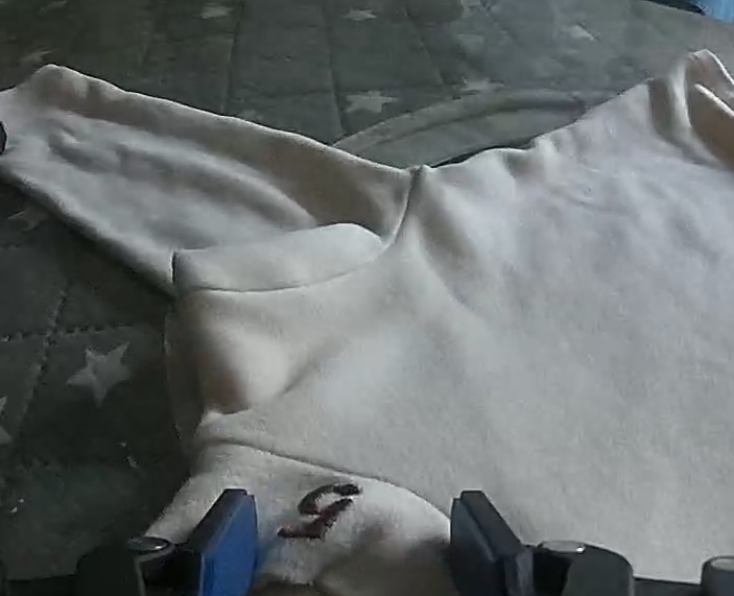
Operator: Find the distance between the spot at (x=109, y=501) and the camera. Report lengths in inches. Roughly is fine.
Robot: 7 in
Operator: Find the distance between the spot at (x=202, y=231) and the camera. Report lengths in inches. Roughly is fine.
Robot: 11 in
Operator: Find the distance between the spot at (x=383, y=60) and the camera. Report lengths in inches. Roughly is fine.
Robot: 16 in
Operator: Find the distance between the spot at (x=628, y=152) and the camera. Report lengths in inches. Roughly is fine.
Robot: 13 in
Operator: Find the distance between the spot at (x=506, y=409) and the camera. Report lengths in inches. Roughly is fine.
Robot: 8 in
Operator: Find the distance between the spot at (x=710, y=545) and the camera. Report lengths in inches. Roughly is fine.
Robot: 7 in
